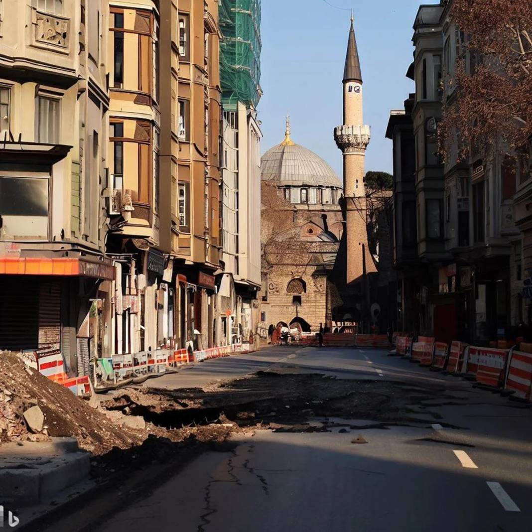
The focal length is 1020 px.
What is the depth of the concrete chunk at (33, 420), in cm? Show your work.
Opposite edges: (29, 407), (41, 431)
True span ~ 28.0 cm
Span in pixels = sqrt((41 - 29)**2 + (431 - 407)**2) = 27 px
Distance = focal length * true span / span in pixels = 1020 * 28.0 / 27 = 1057.8 cm
